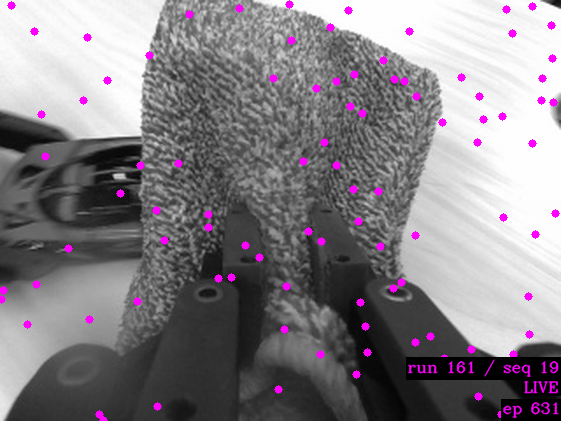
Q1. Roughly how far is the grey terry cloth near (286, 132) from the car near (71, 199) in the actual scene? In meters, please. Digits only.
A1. 0.130

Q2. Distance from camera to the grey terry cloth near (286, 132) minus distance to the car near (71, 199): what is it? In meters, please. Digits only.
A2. -0.075

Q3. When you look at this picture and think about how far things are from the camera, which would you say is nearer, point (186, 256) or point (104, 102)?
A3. point (186, 256)

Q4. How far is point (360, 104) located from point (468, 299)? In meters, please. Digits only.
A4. 0.123

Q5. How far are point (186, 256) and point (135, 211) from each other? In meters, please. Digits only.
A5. 0.089

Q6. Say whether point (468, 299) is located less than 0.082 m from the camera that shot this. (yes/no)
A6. No

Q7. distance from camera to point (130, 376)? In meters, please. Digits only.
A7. 0.059

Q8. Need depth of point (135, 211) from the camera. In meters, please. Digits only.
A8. 0.176

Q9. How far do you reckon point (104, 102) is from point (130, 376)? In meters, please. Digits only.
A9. 0.223

